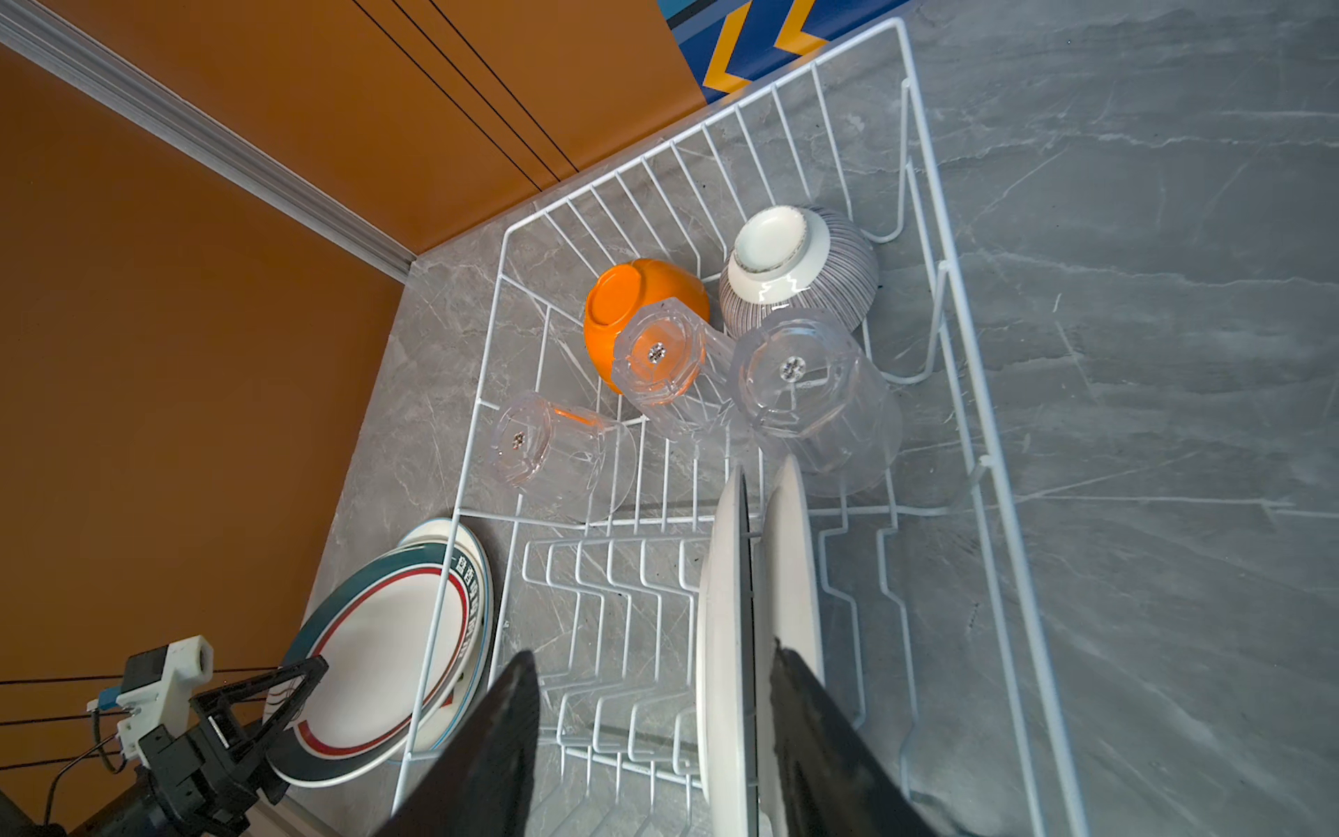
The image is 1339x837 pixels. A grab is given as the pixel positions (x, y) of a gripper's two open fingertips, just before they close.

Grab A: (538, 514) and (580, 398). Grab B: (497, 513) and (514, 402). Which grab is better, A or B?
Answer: A

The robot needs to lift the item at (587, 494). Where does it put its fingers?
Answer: [[525, 511], [571, 393]]

